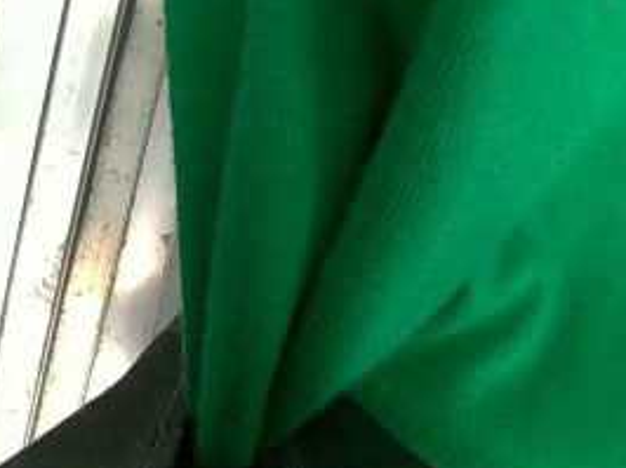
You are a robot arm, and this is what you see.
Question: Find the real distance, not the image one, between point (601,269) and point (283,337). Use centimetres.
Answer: 7.3

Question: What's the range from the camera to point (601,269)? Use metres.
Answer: 0.156

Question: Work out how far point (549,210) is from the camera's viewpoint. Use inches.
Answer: 6.0

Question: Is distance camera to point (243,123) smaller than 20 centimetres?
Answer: yes

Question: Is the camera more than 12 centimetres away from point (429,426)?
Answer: yes

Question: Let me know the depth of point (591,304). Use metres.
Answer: 0.158

